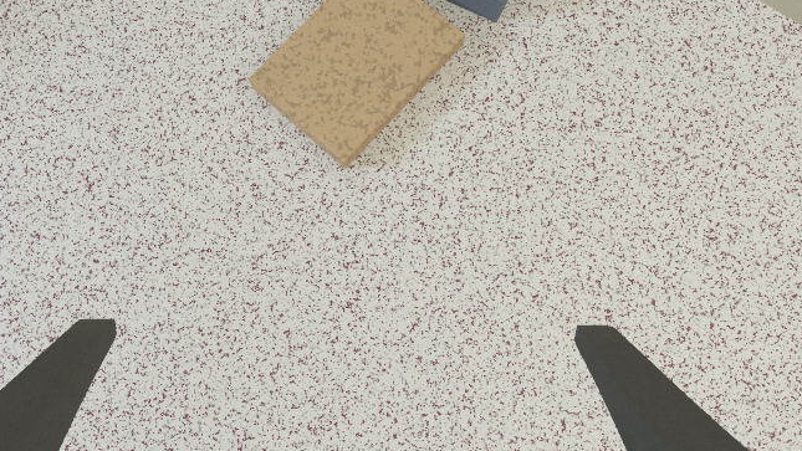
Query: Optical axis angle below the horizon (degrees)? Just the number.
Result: 77
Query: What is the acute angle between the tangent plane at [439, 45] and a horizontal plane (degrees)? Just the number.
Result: 0
